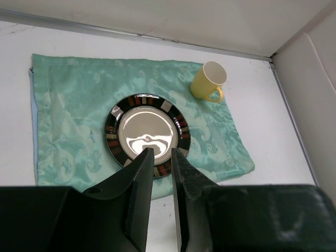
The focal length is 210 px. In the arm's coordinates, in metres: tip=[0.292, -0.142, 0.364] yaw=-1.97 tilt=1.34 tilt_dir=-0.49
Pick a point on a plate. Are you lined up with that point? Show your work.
Plate: at (146, 134)
Spot straight below the gripper: (107, 199)
Error right in the picture ≈ 0.077 m
Error up in the picture ≈ 0.164 m
Picture right, in the arm's axes = (cos(yaw), sin(yaw)) = (cos(-1.97), sin(-1.97)) = (-0.389, -0.921)
Picture up, in the arm's axes = (-sin(yaw), cos(yaw)) = (0.921, -0.389)
Move = error right × picture right + error up × picture up = 0.077 × (-0.389, -0.921) + 0.164 × (0.921, -0.389) = (0.121, -0.135) m
New position = tip + move = (0.292, -0.142) + (0.121, -0.135) = (0.413, -0.277) m
Length of the move = √(0.121² + (-0.135)²) = 0.181 m
Lined up (within 0.02 m)? 0.181 ≥ 0.02, so no
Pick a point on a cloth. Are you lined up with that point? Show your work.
Cloth: at (68, 105)
Spot straight below the gripper: (107, 199)
Error right in the picture ≈ -0.115 m
Error up in the picture ≈ 0.205 m
Picture right, in the arm's axes = (cos(yaw), sin(yaw)) = (cos(-1.97), sin(-1.97)) = (-0.389, -0.921)
Picture up, in the arm's axes = (-sin(yaw), cos(yaw)) = (0.921, -0.389)
Move = error right × picture right + error up × picture up = -0.115 × (-0.389, -0.921) + 0.205 × (0.921, -0.389) = (0.234, 0.026) m
New position = tip + move = (0.292, -0.142) + (0.234, 0.026) = (0.526, -0.116) m
Length of the move = √(0.234² + 0.026²) = 0.235 m
Lined up (within 0.02 m)? 0.235 ≥ 0.02, so no
